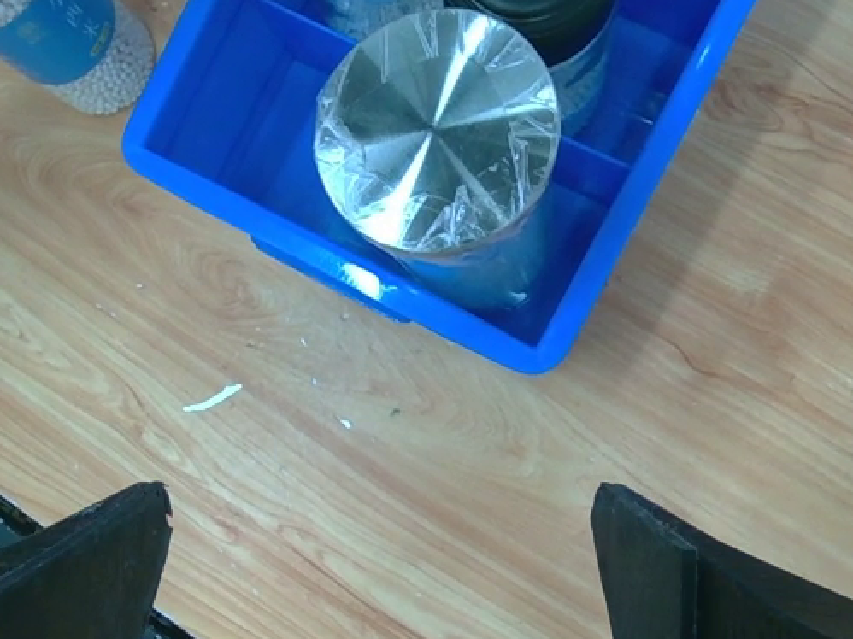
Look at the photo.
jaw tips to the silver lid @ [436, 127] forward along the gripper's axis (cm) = 11
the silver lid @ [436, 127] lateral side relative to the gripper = right
